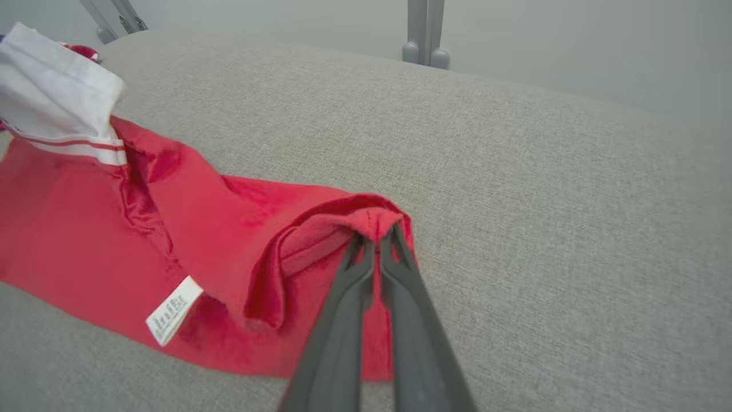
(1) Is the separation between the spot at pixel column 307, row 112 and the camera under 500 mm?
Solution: yes
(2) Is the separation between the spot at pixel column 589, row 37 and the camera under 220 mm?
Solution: no
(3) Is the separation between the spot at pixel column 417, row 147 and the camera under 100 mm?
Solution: no
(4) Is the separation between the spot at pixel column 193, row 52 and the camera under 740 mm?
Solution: yes
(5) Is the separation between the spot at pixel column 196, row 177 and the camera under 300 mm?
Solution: yes
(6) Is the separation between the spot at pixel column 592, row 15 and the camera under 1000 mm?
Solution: yes
